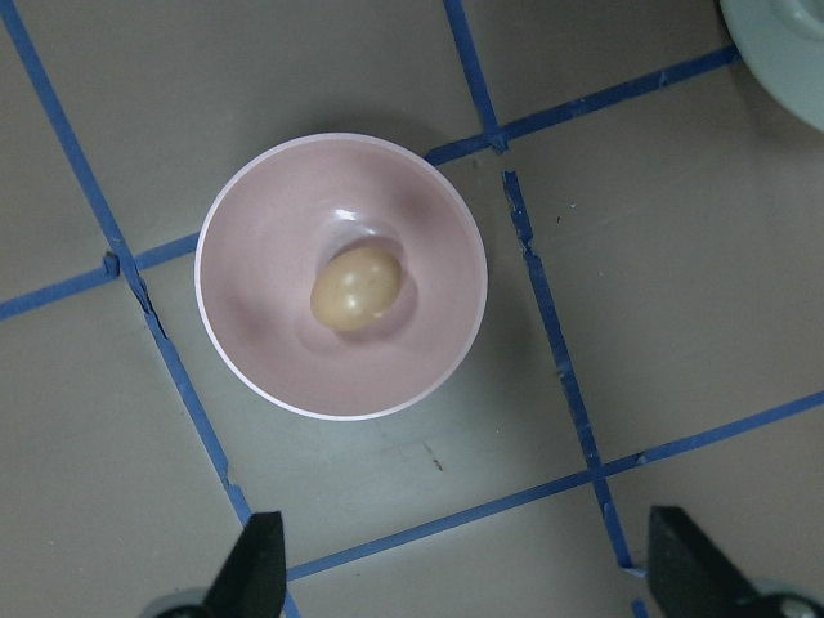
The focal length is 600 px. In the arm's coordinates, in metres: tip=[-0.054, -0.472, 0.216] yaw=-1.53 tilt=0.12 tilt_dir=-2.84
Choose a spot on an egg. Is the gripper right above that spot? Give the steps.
Egg: at (355, 289)
Spot straight below the gripper: (426, 335)
Gap right in the image ≈ -0.039 m
Gap up in the image ≈ 0.032 m
Image right, in the arm's axes = (cos(yaw), sin(yaw)) = (cos(-1.53), sin(-1.53)) = (0.041, -0.999)
Image up, in the arm's axes = (-sin(yaw), cos(yaw)) = (0.999, 0.041)
Move = gap right × image right + gap up × image up = -0.039 × (0.041, -0.999) + 0.032 × (0.999, 0.041) = (0.030, 0.040) m
Goal = tip + move = (-0.054, -0.472) + (0.030, 0.040) = (-0.024, -0.432) m
Distance to move = √(0.030² + 0.040²) = 0.050 m
Lined up (within 0.02 m)? 0.050 ≥ 0.02, so no
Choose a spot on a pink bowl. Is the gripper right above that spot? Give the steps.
Pink bowl: at (318, 196)
Spot straight below the gripper: (426, 335)
Gap right in the image ≈ -0.060 m
Gap up in the image ≈ 0.082 m
Image right, in the arm's axes = (cos(yaw), sin(yaw)) = (cos(-1.53), sin(-1.53)) = (0.041, -0.999)
Image up, in the arm's axes = (-sin(yaw), cos(yaw)) = (0.999, 0.041)
Move = gap right × image right + gap up × image up = -0.060 × (0.041, -0.999) + 0.082 × (0.999, 0.041) = (0.079, 0.063) m
Goal = tip + move = (-0.054, -0.472) + (0.079, 0.063) = (0.025, -0.409) m
Distance to move = √(0.079² + 0.063²) = 0.101 m
Lined up (within 0.02 m)? 0.101 ≥ 0.02, so no
